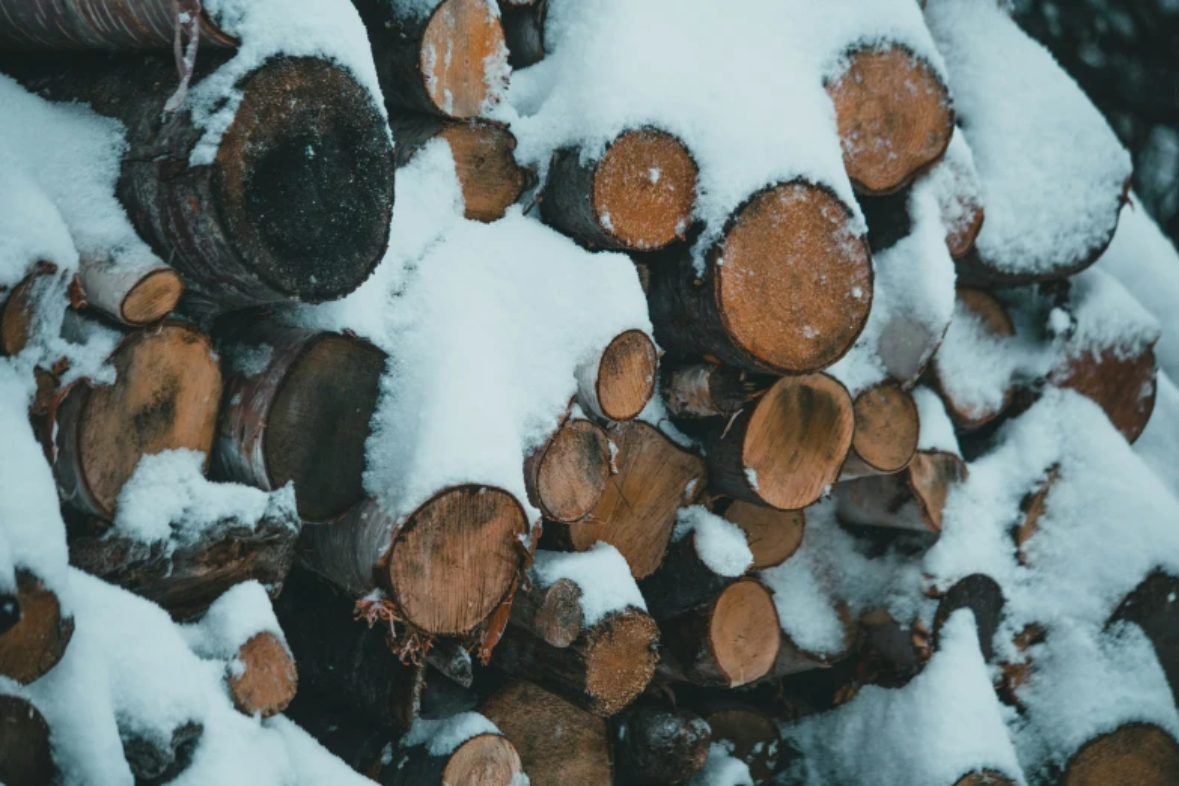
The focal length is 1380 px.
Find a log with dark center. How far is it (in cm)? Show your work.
Position in the image: (255, 178)
Endpoints: (14, 73), (387, 241)
Apparent span = √((387 - 14)² + (241 - 73)²) = 409 px
Actual span ≈ 34.6 cm
Depth = focal length × actual span / apparent span = 1380 × 34.6 / 409 = 116.7 cm
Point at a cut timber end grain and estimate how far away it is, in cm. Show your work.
Position in the image: (137, 413)
Endpoints: (62, 493), (208, 339)
Apparent span = √((208 - 62)² + (493 - 339)²) = 212 px
Actual span ≈ 18.2 cm
Depth = focal length × actual span / apparent span = 1380 × 18.2 / 212 = 118.5 cm
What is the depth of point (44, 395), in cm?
112.2
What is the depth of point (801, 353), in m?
1.476
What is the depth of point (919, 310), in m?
1.693
